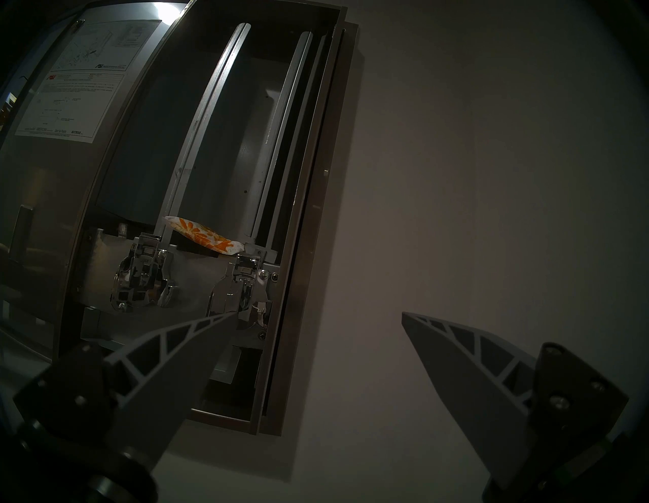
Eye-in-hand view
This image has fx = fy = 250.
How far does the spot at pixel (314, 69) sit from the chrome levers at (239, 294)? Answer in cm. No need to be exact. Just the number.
36
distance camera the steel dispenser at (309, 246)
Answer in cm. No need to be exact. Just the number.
33
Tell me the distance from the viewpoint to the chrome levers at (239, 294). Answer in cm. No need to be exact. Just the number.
28
